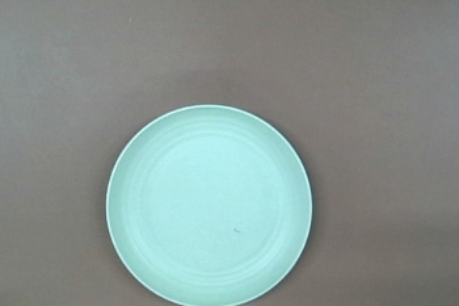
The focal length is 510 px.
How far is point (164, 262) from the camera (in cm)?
57.7
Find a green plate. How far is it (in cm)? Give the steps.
Pixel: (210, 209)
Endpoints: (106, 206), (311, 206)
Size in pixels = 311 - 106 = 205 px
Actual size: about 22.7 cm
Depth = focal length * actual size / size in pixels = 510 * 22.7 / 205 = 56.5 cm
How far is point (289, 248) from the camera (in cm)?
56.8
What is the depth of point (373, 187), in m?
0.578
